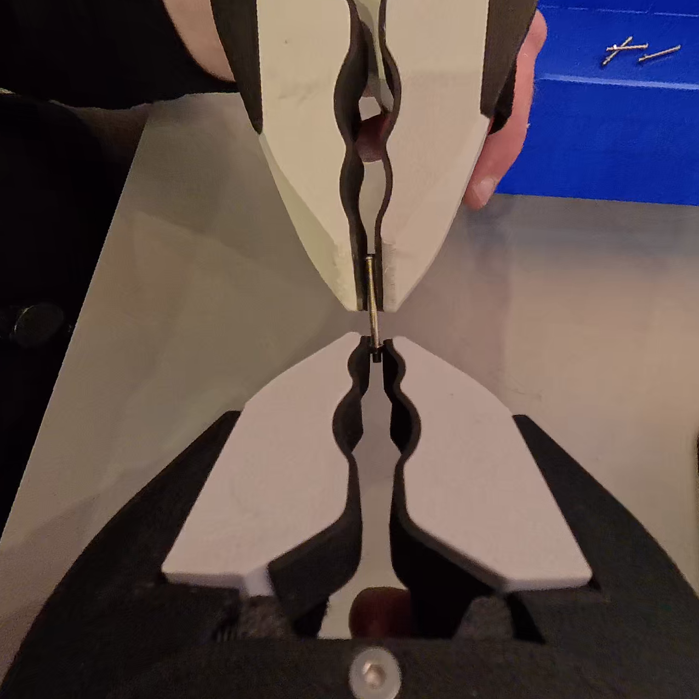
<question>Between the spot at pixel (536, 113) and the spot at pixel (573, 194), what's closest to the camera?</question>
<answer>The spot at pixel (536, 113).</answer>
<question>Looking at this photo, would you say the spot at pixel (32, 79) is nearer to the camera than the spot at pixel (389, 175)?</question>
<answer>No.</answer>
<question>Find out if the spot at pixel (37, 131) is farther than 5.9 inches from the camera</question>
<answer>Yes.</answer>
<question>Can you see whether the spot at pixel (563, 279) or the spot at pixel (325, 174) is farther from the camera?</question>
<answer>The spot at pixel (563, 279).</answer>
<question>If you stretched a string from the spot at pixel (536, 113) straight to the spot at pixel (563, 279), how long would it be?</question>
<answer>4.1 inches.</answer>
